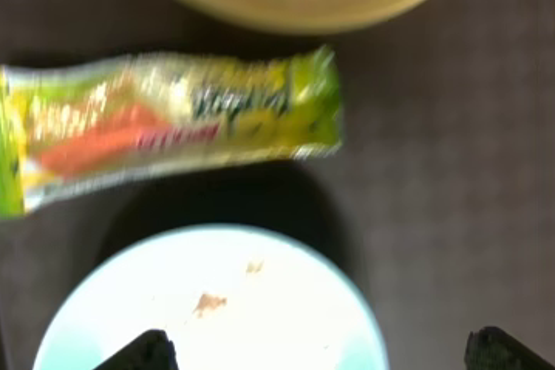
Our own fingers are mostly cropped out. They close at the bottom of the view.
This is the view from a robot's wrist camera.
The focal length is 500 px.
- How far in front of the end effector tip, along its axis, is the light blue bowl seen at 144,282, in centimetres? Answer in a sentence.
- Along where the gripper points, the separation between its tips and the light blue bowl seen at 144,282 is 8.9 centimetres.
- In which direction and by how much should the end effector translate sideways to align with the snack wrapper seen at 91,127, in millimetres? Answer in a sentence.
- Laterally, the snack wrapper seen at 91,127 lies away from the gripper tips by 86 millimetres to the left.
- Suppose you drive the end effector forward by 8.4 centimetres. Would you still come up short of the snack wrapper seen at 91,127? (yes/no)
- yes
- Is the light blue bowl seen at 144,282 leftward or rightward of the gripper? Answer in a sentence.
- Relative to the end effector, the light blue bowl seen at 144,282 falls on the left.
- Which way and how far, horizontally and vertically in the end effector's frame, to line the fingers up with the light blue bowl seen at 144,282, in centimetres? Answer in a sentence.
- The in-plane displacement from the gripper axis to the light blue bowl seen at 144,282 amounts to 6.8 centimetres to the left and 5.3 centimetres down.
